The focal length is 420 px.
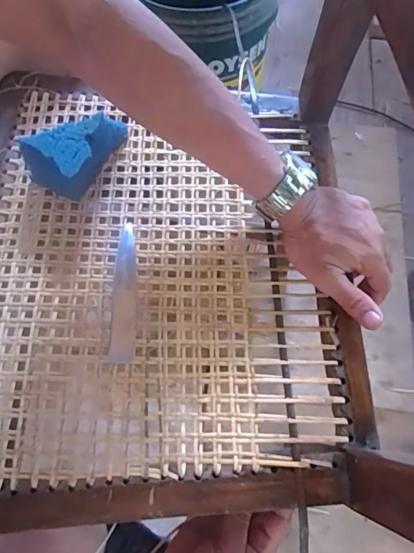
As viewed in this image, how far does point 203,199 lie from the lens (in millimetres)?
445

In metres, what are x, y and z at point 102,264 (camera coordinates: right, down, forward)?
(-0.104, -0.012, 0.420)

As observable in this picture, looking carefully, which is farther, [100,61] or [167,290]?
[167,290]

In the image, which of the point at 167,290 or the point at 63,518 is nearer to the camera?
the point at 63,518

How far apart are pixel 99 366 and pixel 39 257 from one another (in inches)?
5.03

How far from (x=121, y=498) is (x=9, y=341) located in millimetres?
171

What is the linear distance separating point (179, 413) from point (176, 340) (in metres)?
0.064

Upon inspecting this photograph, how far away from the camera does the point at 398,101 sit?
41.41 inches

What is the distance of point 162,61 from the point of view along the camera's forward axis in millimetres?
324

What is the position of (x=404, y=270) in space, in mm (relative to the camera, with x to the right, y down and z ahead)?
(417, -13, 888)

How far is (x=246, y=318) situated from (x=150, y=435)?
133mm

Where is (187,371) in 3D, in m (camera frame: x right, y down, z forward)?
(-0.017, 0.086, 0.381)

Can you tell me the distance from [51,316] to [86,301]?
0.035 meters

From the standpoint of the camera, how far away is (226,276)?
0.413m

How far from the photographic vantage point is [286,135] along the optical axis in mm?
478

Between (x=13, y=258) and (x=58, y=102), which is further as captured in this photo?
(x=58, y=102)

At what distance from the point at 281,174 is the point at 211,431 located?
23.1 centimetres

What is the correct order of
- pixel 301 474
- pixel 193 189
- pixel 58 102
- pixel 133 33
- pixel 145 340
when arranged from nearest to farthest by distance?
pixel 133 33 → pixel 301 474 → pixel 145 340 → pixel 193 189 → pixel 58 102

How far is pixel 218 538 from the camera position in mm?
368

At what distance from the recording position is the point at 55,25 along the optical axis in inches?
12.00

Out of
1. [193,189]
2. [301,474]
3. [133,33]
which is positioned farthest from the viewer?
[193,189]

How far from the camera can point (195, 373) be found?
38.0 centimetres

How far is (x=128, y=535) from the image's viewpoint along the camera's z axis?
61.8 centimetres
